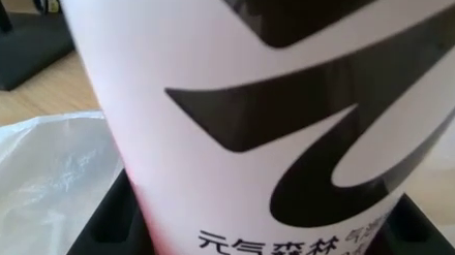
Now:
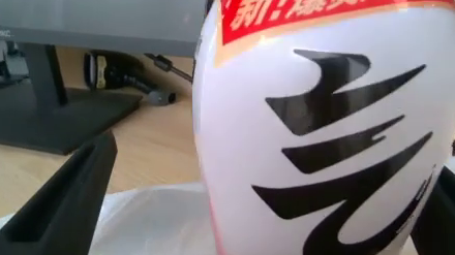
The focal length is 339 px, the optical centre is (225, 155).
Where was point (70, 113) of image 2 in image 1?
[14, 41]
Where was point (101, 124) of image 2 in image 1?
[52, 53]
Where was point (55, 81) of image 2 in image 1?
out of view
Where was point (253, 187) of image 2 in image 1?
moved
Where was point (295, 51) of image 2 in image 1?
out of view
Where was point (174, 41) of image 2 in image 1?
out of view
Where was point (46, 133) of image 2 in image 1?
out of view
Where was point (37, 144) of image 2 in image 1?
out of view
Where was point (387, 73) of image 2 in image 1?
out of view
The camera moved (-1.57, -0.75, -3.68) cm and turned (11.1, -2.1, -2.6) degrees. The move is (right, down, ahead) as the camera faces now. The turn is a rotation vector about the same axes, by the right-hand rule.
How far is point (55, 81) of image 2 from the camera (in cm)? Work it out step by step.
Match in image 1: out of view, so can't triangulate
Estimated depth ≈ 44.7 cm
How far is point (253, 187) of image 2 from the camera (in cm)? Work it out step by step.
Match in image 1: it moved, so can't triangulate
Estimated depth ≈ 7.3 cm
